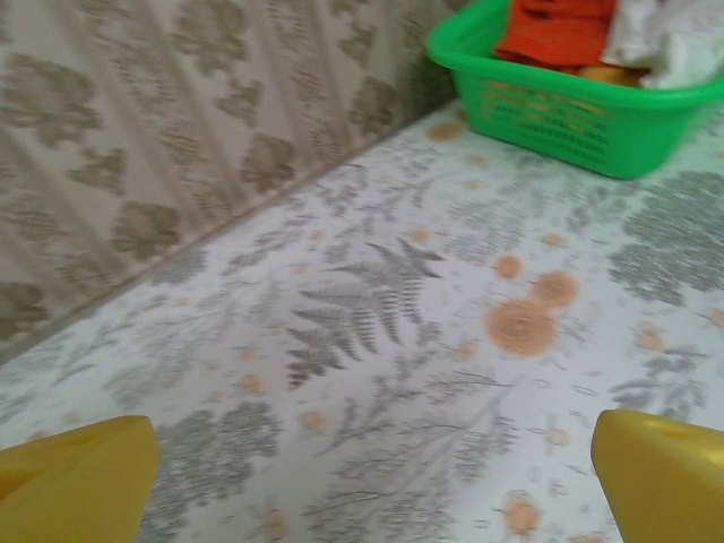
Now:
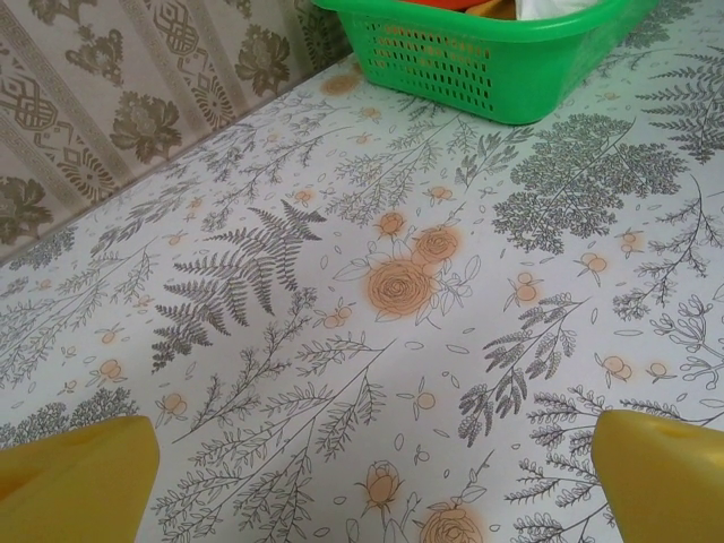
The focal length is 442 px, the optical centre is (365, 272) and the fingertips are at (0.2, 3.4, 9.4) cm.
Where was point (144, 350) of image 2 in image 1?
[281, 368]
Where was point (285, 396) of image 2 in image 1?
[419, 422]
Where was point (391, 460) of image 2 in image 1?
[529, 491]
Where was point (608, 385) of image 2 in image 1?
out of view
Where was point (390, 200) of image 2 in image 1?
[505, 245]
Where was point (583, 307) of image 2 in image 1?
[710, 359]
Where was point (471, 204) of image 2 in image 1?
[585, 253]
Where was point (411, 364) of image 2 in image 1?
[540, 401]
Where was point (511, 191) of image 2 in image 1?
[625, 243]
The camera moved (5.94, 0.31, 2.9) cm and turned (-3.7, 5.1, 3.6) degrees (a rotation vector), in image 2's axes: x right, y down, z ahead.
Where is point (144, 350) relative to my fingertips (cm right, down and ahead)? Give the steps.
Match in image 1: (281, 368)
Lens distortion: small
Without the rotation = (281, 368) rotated by (3.7, -5.1, -3.6) degrees = (246, 346)
Parallax in x = 246 - 144 = 102 px
Pixels from centre = 246 - 365 = -119 px
Depth = (focal length * move right - pixels from centre * move ahead) / parallax = (442 * 5.94 - (-119) * 2.9) / 102 = (2625.48 - (-345.1)) / 102 = 2970.58 / 102 = 29.1 cm
Right of the camera: about -14.7 cm
Down from the camera: about 5.2 cm
From the fingertips = (right, down, depth) - fingertips = (-14.7, 5.2, 29.1) - (0.2, 3.4, 9.4) = (-14.9, 1.8, 19.7) cm
Between the fingers? no
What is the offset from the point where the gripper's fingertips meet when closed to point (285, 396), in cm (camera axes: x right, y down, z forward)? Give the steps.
Match in image 1: (419, 422)
Lens distortion: small
Without the rotation = (419, 422) rotated by (3.7, -5.1, -3.6) degrees = (387, 387)
Parallax in x = 387 - 285 = 102 px
Pixels from centre = 387 - 365 = 22 px
Depth = (focal length * move right - pixels from centre * move ahead) / parallax = (442 * 5.94 - 22 * 2.9) / 102 = (2625.48 - 63.8) / 102 = 2561.68 / 102 = 25.1 cm
Right of the camera = (x - centre x) * depth / focal length = (285 - 365) * 25.1 / 442 = -4.5 cm
Down from the camera = (y - centre y) * depth / focal length = (396 - 272) * 25.1 / 442 = 7.0 cm
From the fingertips = (right, down, depth) - fingertips = (-4.5, 7.0, 25.1) - (0.2, 3.4, 9.4) = (-4.7, 3.6, 15.7) cm
Between the fingers? no
